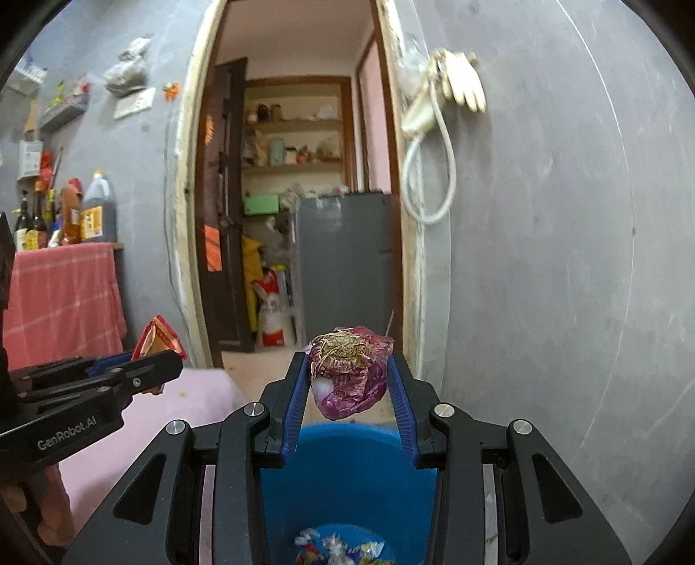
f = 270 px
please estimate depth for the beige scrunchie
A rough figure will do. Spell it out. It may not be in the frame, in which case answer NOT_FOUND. NOT_FOUND
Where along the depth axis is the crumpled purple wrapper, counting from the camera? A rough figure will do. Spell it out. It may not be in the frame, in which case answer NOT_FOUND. Eleven centimetres.
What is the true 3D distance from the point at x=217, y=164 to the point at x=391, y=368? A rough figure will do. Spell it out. One hundred sixty-eight centimetres.
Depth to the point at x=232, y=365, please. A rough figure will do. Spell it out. One hundred forty centimetres.
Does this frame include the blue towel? No.
